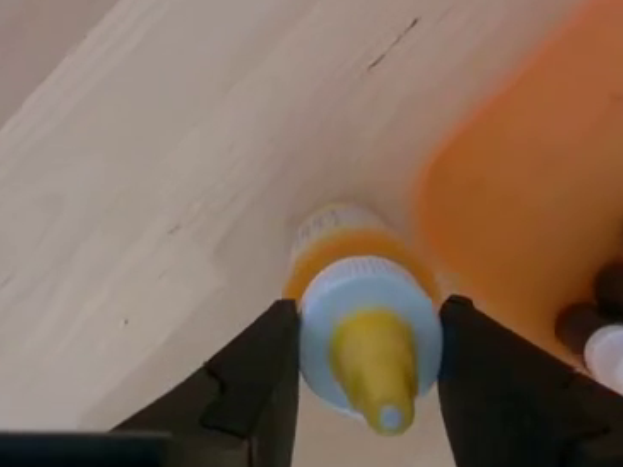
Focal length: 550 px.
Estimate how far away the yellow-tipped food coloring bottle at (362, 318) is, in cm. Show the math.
Real size: about 2.2 cm
Edges: (302, 318), (437, 318)
Apparent size = 437 - 302 = 135 px
Distance = focal length * real size / apparent size = 550 * 2.2 / 135 = 9.0 cm
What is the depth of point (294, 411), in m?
0.091
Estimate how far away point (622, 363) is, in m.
0.150
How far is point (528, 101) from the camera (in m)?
0.178
